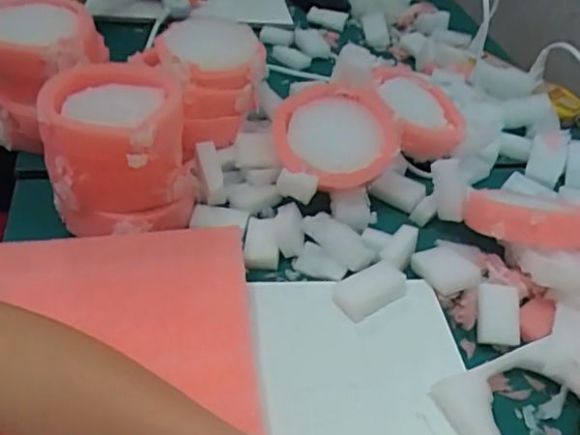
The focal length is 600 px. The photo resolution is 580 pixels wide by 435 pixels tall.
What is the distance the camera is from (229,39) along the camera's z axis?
2.002 feet

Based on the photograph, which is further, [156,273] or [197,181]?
[197,181]

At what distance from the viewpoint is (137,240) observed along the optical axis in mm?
434

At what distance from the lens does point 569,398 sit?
0.394 meters

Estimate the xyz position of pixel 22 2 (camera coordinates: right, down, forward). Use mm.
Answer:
(-234, -188, 526)

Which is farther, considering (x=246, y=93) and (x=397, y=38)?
(x=397, y=38)

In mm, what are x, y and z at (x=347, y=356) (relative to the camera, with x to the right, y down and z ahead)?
(38, 91, 394)

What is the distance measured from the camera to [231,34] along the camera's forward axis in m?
0.600

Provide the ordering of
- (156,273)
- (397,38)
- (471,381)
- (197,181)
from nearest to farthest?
(471,381)
(156,273)
(197,181)
(397,38)

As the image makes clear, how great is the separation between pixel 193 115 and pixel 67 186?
129 mm

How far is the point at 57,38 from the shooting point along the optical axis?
0.483 m

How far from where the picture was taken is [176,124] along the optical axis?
16.36 inches

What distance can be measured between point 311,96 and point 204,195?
0.416 ft

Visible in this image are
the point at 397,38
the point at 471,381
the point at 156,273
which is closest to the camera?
the point at 471,381

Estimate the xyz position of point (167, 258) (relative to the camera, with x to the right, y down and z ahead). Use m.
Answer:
(-0.088, 0.030, 0.431)

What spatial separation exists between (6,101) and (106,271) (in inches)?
7.61

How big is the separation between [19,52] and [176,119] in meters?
0.159

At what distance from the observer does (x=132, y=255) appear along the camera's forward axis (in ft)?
1.398

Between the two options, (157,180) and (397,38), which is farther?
(397,38)

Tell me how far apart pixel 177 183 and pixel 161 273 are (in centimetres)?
6.9

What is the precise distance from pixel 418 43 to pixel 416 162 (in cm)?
23.1

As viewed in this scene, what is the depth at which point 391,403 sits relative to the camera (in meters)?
0.373

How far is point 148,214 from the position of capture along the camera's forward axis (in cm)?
44.2
